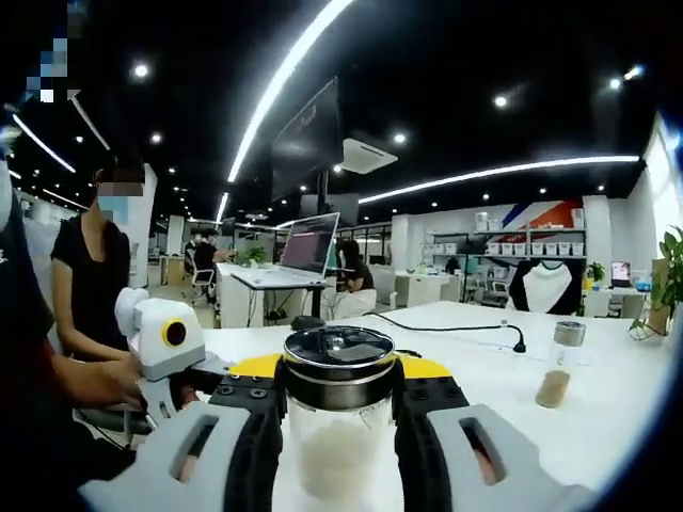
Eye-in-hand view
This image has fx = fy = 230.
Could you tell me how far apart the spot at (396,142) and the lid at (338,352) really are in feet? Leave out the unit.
11.1
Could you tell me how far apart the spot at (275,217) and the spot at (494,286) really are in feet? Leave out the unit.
17.0
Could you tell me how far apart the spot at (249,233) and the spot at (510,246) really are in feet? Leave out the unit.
20.3
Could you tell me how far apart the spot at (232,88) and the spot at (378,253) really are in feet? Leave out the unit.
16.3
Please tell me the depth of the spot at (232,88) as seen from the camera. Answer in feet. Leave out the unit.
6.3
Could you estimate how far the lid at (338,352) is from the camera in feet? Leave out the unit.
0.3
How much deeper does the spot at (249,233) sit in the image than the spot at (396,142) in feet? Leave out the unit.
8.1
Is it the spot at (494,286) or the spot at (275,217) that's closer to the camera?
spot at (494,286)
